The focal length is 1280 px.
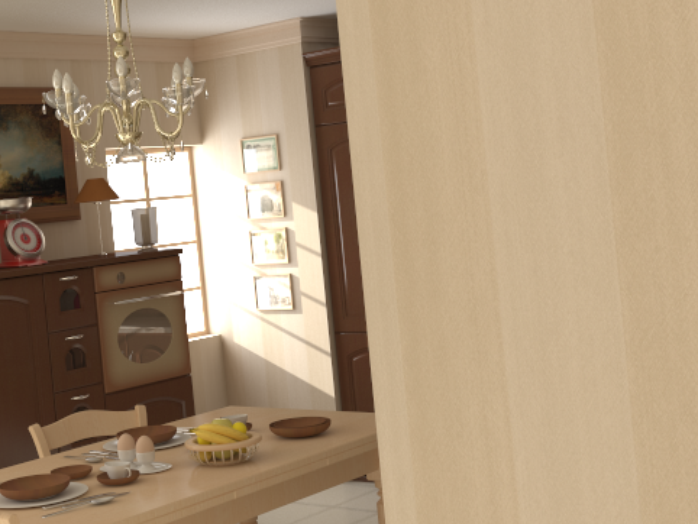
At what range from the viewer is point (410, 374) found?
168 cm

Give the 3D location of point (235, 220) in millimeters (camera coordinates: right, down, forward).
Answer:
(-644, -233, 7241)

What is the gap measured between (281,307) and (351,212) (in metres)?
0.71

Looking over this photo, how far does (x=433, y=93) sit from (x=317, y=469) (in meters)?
2.66

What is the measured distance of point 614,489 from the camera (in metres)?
1.53

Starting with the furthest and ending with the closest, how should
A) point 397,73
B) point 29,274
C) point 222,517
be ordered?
point 29,274, point 222,517, point 397,73

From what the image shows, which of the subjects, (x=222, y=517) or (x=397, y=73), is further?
(x=222, y=517)

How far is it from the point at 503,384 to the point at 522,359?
42mm

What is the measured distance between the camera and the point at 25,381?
5639 millimetres

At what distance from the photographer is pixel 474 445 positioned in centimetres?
163

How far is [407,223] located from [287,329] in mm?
5470

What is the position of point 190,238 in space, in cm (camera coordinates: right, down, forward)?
(-92, -14, 742)

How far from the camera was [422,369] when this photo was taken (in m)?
1.67

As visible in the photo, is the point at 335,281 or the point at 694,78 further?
the point at 335,281

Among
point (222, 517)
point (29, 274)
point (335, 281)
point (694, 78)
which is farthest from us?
point (335, 281)

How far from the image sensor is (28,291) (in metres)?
5.66

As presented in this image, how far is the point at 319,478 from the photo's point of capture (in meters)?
4.13

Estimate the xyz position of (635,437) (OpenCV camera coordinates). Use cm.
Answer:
(32, 20, 151)

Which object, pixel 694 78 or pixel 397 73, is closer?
pixel 694 78

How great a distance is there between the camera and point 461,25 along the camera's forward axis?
62.2 inches

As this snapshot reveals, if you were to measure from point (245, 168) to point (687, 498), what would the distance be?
5.81 metres

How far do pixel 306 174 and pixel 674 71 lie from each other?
5.51 meters

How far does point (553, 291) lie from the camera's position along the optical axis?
60.8 inches
